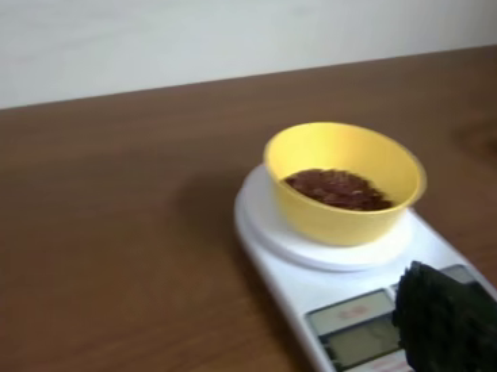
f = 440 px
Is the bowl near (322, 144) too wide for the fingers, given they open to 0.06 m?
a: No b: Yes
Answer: b
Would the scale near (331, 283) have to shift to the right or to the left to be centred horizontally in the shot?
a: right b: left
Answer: b
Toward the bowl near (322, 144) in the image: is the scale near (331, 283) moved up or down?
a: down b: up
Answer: b
